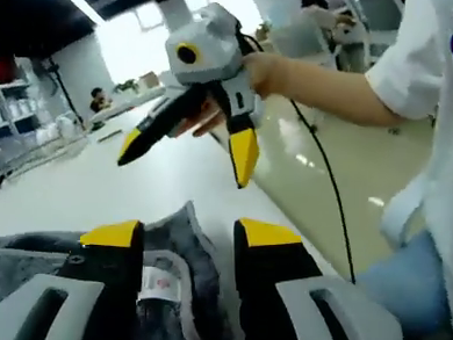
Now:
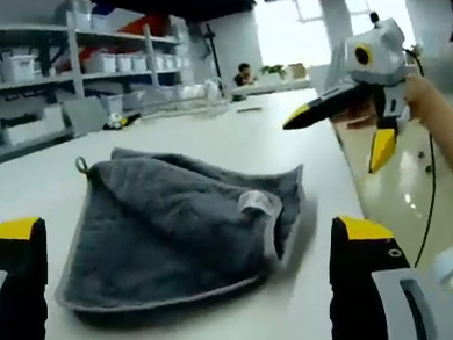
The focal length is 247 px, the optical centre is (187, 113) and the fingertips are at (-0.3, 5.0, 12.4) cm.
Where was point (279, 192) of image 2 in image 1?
[175, 246]
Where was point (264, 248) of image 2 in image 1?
out of view
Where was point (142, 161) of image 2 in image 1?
out of view
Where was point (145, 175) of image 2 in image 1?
[5, 274]
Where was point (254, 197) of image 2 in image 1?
[147, 280]
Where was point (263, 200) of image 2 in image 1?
[159, 279]
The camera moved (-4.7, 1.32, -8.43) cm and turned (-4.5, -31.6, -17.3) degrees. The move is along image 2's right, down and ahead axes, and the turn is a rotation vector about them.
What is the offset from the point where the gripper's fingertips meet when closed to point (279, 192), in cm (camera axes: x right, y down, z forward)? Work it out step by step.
In image 1: (175, 246)
Lens distortion: large, but it has little effect on this depth
Without the rotation = (175, 246) rotated by (4.5, 31.6, 17.3) degrees = (277, 243)
Shift in y = 243 - 192 = 51 px
Pixels from centre = 243 - 113 = 130 px
Depth = (focal length * move down - pixels from centre * move ahead) / shift = (247 * 1.32 - 130 * (-8.43)) / 51 = (326.04 - (-1095.9)) / 51 = 1421.94 / 51 = 27.9 cm
Right of the camera ~ 11.4 cm
Down from the camera ~ 9.7 cm
Offset = (right, down, depth) - fingertips = (11.4, 9.7, 27.9) - (-0.3, 5.0, 12.4) = (11.7, 4.7, 15.5) cm
Would closing now pinch that exact spot? no
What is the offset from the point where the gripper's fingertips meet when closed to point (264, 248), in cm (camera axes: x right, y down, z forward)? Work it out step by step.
In image 1: out of view, so can't triangulate
Depth by eye ~ 16.3 cm
Right of the camera ~ 5.9 cm
Down from the camera ~ 10.4 cm
Offset = (right, down, depth) - fingertips = (5.9, 10.4, 16.3) - (-0.3, 5.0, 12.4) = (6.2, 5.4, 3.9) cm
Would closing now pinch that exact spot? no
